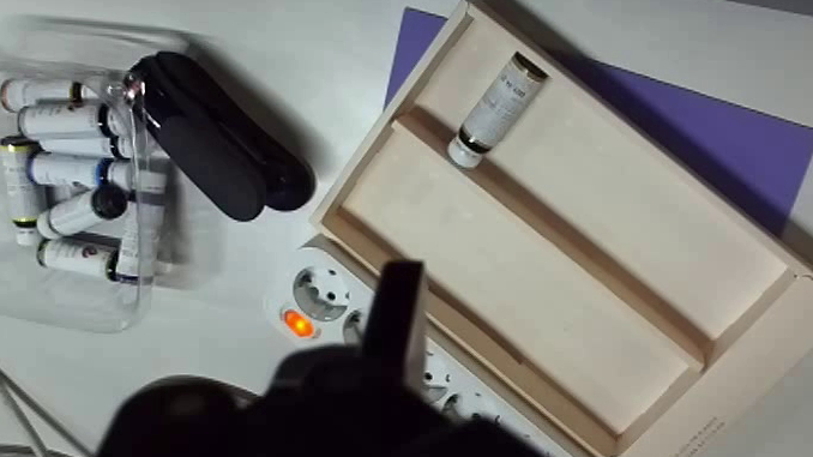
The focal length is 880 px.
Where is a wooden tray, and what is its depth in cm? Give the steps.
Position in the image: (621, 298)
Endpoints: (385, 112), (747, 404)
Span in the image = √((747 − 385)² + (404 − 112)²) = 465 px
Physical span ≈ 28.5 cm
Distance = focal length × physical span / span in the image = 880 × 28.5 / 465 = 53.9 cm
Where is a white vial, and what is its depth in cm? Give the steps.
Position in the image: (515, 88)
Endpoints: (455, 164), (533, 63)
Span in the image = √((533 − 455)² + (164 − 63)²) = 128 px
Physical span ≈ 7.8 cm
Distance = focal length × physical span / span in the image = 880 × 7.8 / 128 = 53.6 cm
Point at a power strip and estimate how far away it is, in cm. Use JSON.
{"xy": [318, 300], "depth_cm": 58.7}
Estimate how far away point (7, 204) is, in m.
0.65
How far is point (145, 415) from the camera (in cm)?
10.5
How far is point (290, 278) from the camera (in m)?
0.57
